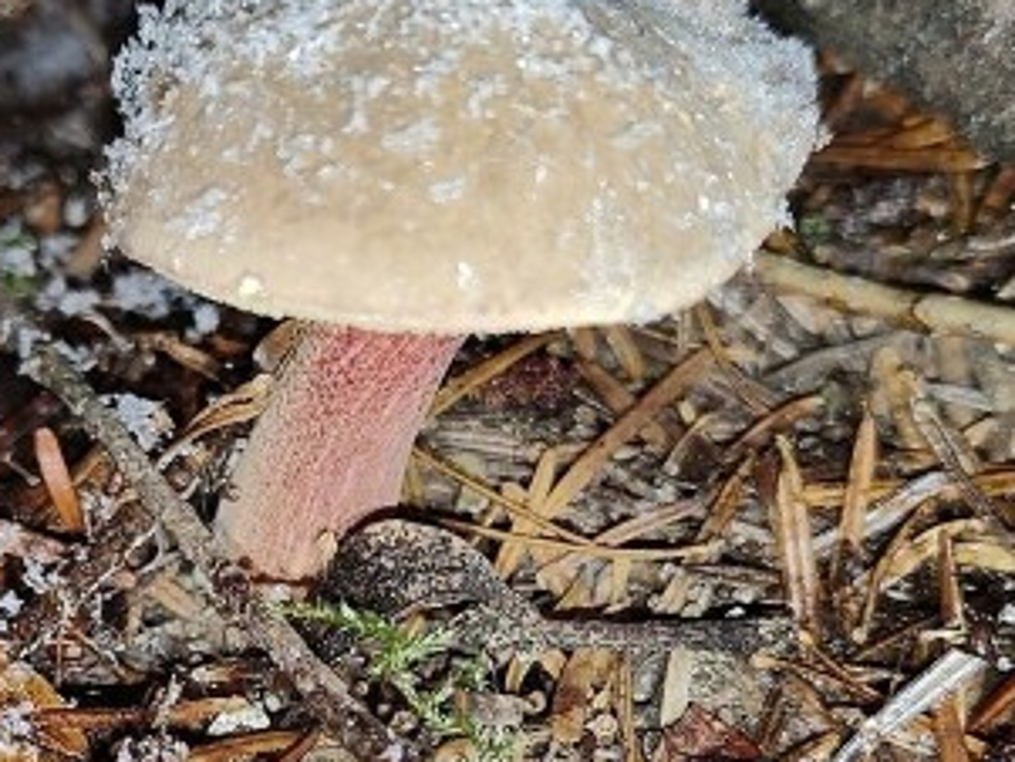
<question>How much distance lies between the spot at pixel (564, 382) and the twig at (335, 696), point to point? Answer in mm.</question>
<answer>34mm.</answer>
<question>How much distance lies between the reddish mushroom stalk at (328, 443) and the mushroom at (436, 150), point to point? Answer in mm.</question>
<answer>25mm.</answer>
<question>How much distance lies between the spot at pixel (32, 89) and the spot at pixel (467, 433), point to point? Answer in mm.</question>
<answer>47mm.</answer>
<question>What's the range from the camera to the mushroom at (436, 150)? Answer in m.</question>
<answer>0.099m.</answer>
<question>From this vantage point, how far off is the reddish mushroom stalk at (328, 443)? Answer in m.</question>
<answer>0.120m.</answer>
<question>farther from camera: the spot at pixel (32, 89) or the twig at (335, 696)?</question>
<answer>The spot at pixel (32, 89).</answer>
